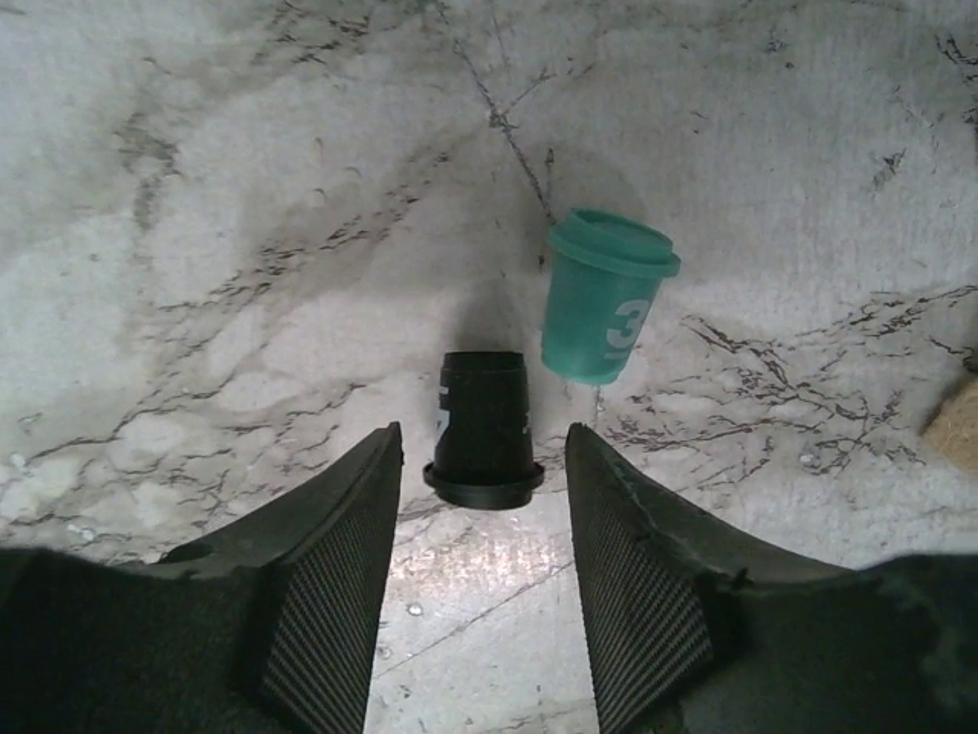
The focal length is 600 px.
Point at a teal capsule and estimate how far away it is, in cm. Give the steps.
Pixel: (604, 314)
Edge pixels: (550, 271), (644, 323)
Size in the image = √((644 − 550)² + (323 − 271)²) = 107 px
True size ≈ 2.9 cm
Distance from the camera = focal length × true size / size in the image = 600 × 2.9 / 107 = 16.3 cm
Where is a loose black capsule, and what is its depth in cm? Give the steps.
Pixel: (485, 428)
Edge pixels: (483, 352), (483, 509)
Size in the image = 509 − 352 = 157 px
True size ≈ 4.4 cm
Distance from the camera = focal length × true size / size in the image = 600 × 4.4 / 157 = 16.8 cm
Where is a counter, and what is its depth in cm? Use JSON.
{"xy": [229, 230], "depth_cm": 18.2}
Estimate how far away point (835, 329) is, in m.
0.190
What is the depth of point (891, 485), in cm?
20.4
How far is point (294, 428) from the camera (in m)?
0.199
